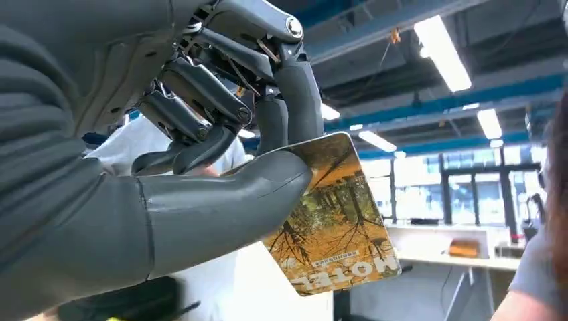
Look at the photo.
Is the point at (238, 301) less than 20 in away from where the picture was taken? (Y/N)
Y
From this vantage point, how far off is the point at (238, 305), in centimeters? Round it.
38 cm
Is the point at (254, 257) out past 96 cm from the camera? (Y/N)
N
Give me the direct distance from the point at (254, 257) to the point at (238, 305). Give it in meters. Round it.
0.06 m
